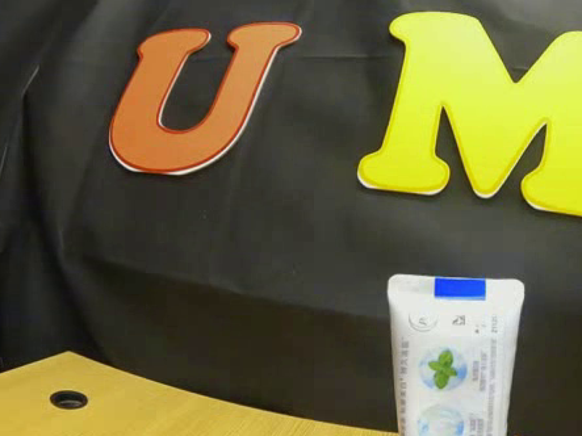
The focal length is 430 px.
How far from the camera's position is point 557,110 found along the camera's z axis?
42.3 cm

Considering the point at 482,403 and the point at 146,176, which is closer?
the point at 482,403

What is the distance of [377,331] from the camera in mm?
451

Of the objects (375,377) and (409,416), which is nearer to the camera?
(409,416)

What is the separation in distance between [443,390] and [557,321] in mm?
408

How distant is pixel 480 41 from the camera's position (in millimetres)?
476

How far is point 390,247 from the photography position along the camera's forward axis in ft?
1.518

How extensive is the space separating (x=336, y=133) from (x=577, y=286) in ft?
1.184

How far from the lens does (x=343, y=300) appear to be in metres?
0.468

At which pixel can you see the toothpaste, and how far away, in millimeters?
(453, 420), 97 millimeters

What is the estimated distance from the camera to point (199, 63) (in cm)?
61.2

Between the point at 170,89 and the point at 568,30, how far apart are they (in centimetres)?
58.0

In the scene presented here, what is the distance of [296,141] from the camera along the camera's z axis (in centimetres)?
52.7

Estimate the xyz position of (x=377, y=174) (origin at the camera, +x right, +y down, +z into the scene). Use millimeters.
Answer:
(100, -59, 485)

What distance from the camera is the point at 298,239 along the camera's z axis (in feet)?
1.633

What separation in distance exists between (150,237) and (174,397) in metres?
0.234

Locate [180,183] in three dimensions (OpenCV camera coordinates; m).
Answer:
(-0.154, -0.055, 0.562)

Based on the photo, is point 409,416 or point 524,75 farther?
point 524,75
